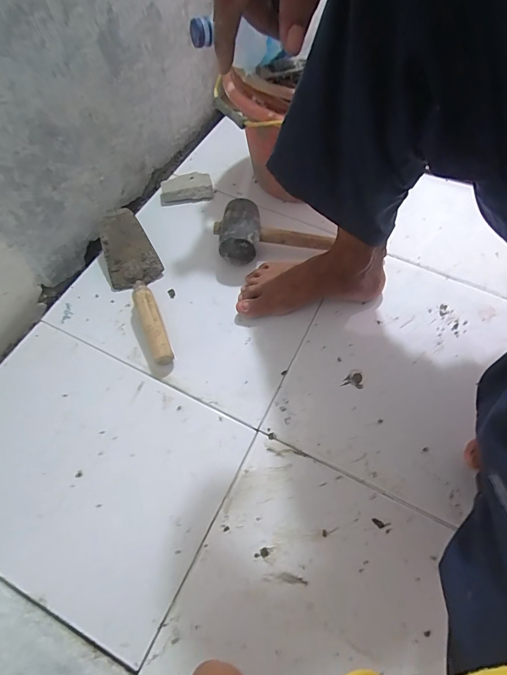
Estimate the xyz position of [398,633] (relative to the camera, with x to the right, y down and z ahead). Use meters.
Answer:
(0.167, 0.341, 0.416)

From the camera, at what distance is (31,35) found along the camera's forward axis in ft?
1.498

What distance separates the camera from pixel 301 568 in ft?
1.453

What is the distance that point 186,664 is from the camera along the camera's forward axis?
39.8 cm

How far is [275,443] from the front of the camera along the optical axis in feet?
1.676

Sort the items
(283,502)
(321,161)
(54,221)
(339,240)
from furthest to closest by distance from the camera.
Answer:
(54,221) → (339,240) → (283,502) → (321,161)

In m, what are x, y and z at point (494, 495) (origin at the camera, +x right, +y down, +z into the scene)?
(0.172, 0.113, 0.257)

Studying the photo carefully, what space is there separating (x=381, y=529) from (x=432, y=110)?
0.468m

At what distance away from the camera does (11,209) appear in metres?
0.515

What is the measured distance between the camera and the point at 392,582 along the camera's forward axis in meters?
0.441

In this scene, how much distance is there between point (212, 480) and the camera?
19.25 inches

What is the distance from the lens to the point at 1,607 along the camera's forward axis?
0.380m

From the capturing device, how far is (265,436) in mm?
515

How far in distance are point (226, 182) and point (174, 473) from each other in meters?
0.571

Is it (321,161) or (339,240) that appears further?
(339,240)

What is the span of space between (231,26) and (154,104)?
0.537 m

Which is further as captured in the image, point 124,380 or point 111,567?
point 124,380

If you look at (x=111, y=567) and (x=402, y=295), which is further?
(x=402, y=295)

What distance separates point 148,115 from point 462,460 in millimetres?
800

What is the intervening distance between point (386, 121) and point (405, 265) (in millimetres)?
359

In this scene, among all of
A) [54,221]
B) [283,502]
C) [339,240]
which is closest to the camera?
[283,502]

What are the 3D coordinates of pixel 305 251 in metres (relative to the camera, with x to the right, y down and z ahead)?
(0.094, -0.155, 0.651)

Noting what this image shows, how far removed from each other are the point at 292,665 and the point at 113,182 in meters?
0.774
